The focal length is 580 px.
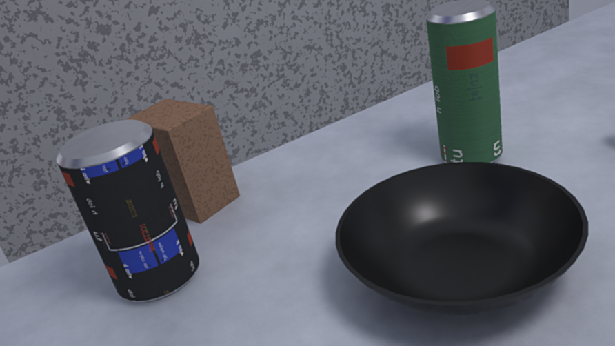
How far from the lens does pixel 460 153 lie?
0.487 meters

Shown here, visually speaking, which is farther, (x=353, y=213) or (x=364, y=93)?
(x=364, y=93)

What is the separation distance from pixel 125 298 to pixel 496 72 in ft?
1.099

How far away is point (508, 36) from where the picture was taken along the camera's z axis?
98.7cm

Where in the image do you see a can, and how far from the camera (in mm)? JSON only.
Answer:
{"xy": [466, 80], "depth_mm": 453}

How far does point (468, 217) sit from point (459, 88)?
10.6 cm

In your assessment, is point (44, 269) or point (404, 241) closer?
point (404, 241)

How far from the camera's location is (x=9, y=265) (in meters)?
0.513

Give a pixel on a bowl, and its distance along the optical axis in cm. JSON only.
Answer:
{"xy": [462, 236], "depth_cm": 41.1}

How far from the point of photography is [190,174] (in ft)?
1.606

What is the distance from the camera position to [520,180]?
40.8cm

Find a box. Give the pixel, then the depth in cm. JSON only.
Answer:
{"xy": [192, 156], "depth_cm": 48.8}

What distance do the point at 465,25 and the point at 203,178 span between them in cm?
24.8

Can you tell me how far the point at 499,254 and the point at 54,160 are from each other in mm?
529

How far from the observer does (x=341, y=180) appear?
525 millimetres

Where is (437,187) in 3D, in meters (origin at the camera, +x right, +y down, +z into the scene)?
(0.098, 0.011, 0.436)

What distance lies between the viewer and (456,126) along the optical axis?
0.477 metres

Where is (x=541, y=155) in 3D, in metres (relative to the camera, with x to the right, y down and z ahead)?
(0.200, -0.015, 0.492)

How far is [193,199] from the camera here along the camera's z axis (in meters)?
0.496
